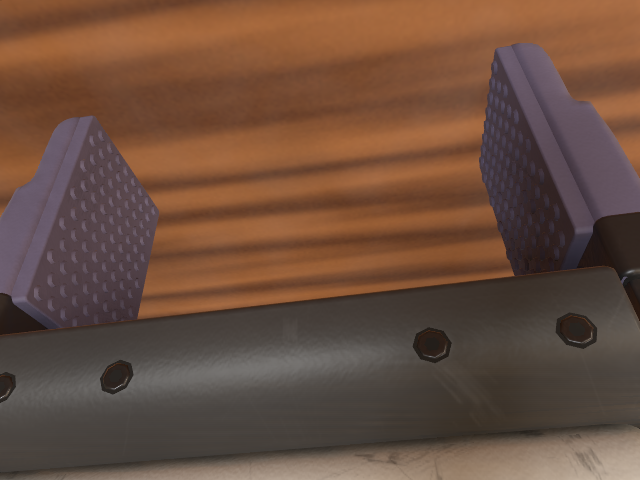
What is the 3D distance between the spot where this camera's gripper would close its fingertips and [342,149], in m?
0.12

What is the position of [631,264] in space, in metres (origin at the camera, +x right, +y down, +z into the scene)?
(0.045, 0.004, 0.070)

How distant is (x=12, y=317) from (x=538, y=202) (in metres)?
0.10

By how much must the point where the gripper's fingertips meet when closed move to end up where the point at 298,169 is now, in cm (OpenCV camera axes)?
(-0.6, -1.0, 12.3)

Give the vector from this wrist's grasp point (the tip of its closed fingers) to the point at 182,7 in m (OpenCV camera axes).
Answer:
(-0.046, -0.061, 0.053)

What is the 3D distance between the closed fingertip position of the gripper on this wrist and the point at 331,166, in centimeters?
12.3

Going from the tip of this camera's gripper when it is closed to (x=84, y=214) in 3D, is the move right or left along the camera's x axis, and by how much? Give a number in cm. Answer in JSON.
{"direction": "left", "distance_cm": 4.8}

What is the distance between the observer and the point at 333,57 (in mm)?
201

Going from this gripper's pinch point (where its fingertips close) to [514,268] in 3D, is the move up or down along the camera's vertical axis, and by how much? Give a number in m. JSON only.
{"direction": "down", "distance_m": 0.032}

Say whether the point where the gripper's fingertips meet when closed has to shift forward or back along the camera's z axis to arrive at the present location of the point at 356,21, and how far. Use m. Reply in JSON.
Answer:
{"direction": "forward", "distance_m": 0.060}

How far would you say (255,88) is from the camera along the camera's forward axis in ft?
0.69

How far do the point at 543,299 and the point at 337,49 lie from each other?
16.0 centimetres

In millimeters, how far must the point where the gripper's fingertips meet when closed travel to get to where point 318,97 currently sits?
95

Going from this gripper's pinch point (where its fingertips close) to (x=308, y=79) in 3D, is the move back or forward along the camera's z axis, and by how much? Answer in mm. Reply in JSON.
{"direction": "forward", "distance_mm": 80}

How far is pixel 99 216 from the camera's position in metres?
0.11

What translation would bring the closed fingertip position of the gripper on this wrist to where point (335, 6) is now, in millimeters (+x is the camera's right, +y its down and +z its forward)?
(11, -62, 55)

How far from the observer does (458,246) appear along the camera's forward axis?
1.024ft

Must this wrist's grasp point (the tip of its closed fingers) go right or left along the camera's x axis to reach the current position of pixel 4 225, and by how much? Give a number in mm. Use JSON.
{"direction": "left", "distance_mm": 59}

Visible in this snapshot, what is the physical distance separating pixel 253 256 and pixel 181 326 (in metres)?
0.24

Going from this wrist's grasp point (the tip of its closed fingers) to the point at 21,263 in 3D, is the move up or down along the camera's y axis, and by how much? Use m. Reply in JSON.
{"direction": "down", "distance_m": 0.030}
